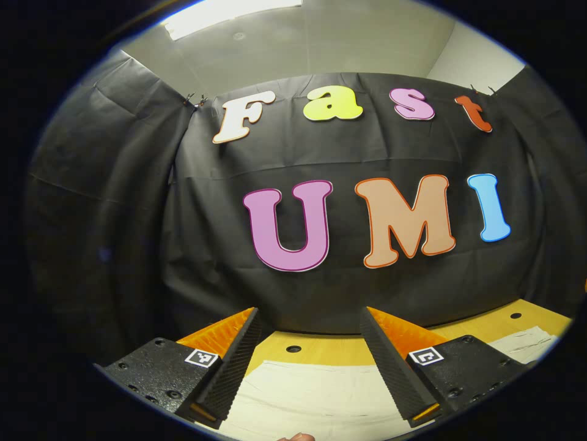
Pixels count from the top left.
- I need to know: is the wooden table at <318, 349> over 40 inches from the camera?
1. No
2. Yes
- 1.
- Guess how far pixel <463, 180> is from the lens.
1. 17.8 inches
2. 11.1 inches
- 1.
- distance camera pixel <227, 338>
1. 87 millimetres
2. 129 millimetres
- 1.
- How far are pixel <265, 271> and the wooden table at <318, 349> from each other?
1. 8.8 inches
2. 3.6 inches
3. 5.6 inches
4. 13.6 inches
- 4.
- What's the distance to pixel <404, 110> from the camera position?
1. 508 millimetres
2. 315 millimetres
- 1.
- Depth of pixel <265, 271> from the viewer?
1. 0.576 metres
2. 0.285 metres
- 1.
